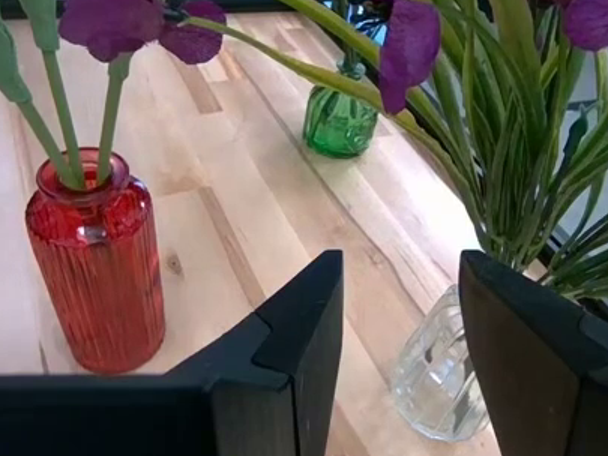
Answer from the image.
Where's the green stem at [50, 60] relative to the claw, left or right? Use a full sentence. For alignment with the green stem at [50, 60], the direction of travel is left.
Fingertips to the green vase at [341, 116], what's the distance? In mm, please. Use a full sentence. The gap between the jaw tips and the green vase at [341, 116] is about 342 mm.
Would moving the gripper 200 mm in its pointing direction leave it still before the green stem at [50, 60]? nope
Does reaching the red vase at [90, 227] mean moving the hand left or right? Use a full sentence. To grasp the red vase at [90, 227], the jaws have to slide left.
What's the forward offset of the red vase at [90, 227] from the fingertips along the tool axis? In mm, please. Use a full sentence. The remaining forward travel before the fingers are even with the red vase at [90, 227] is 98 mm.
